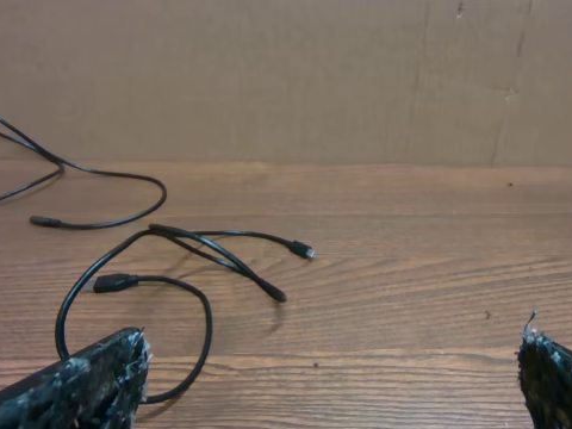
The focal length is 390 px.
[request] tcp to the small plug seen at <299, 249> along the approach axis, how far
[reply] Approx. 28.0 cm.
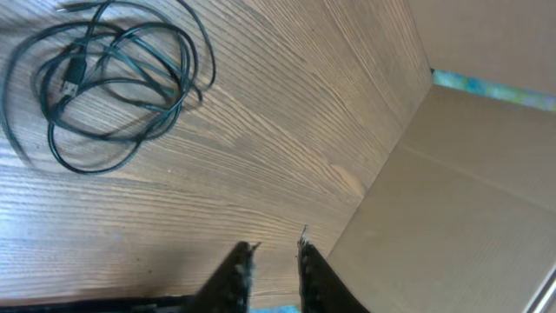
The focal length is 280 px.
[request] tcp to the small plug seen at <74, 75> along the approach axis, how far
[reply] Approx. 22.8 cm.
